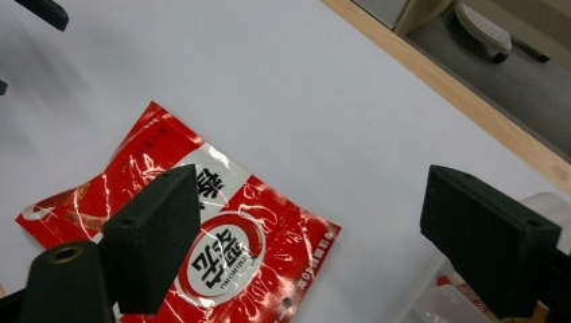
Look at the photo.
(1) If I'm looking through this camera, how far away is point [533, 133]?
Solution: 132.9 cm
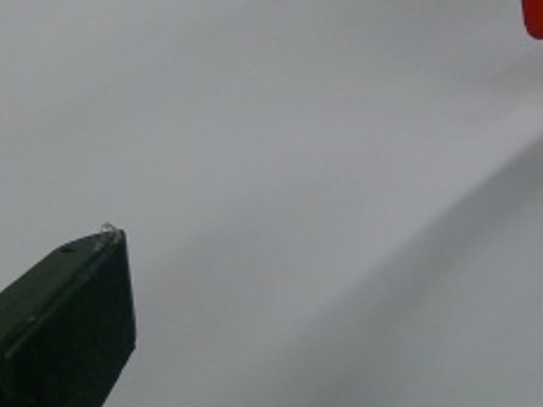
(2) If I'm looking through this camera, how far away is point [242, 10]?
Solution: 29.6 cm
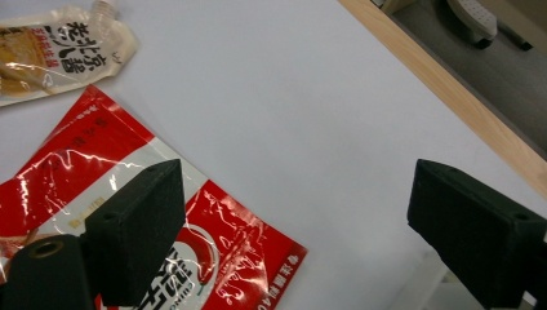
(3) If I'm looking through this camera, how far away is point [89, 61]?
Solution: 25.6 cm
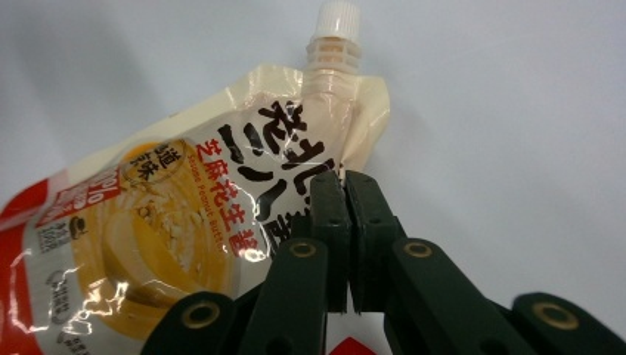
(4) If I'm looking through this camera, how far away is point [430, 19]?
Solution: 16.4 cm
